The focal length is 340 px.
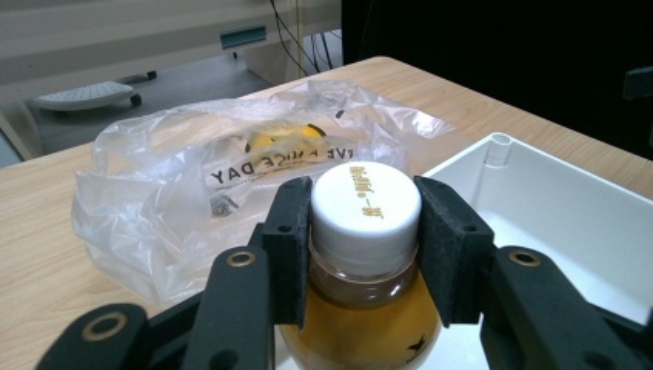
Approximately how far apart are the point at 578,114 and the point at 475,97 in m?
0.89

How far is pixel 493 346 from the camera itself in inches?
2.56

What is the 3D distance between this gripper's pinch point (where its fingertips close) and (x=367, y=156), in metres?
0.24

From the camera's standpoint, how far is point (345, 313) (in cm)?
8.6

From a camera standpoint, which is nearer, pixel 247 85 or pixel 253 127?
pixel 253 127

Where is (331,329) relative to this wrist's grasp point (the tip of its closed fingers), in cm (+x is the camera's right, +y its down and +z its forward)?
(-0.8, 3.0, -2.7)

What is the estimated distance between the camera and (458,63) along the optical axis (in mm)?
1420

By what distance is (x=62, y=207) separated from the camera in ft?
1.09

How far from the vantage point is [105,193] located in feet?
0.73

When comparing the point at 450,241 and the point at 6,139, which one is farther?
the point at 6,139

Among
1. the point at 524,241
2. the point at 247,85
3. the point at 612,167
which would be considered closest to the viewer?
the point at 524,241

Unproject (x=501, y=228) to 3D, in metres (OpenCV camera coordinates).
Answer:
(0.164, 0.041, 0.313)

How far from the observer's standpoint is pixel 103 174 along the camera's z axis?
22.7 cm

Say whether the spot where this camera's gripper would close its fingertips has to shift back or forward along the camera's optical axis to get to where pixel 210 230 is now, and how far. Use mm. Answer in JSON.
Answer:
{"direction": "forward", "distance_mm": 91}

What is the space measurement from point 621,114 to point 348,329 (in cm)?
137.3

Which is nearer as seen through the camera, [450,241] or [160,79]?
[450,241]

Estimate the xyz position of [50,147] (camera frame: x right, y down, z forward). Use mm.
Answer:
(-1208, -167, 1445)

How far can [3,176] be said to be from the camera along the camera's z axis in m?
0.37

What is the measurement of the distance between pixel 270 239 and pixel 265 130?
0.29m

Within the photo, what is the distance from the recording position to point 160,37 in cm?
126.0

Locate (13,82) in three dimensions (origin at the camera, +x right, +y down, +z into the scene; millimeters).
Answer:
(-1011, -331, 1071)

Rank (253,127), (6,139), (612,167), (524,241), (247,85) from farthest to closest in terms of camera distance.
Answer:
(247,85) > (6,139) > (612,167) > (253,127) > (524,241)

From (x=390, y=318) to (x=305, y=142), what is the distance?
295mm

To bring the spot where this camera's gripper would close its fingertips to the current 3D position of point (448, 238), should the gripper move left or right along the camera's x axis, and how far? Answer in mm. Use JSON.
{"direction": "right", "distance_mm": 18}

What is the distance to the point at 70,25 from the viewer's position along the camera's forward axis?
1.08 meters

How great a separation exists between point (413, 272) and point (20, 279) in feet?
1.08

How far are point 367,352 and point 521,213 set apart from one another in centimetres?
27.6
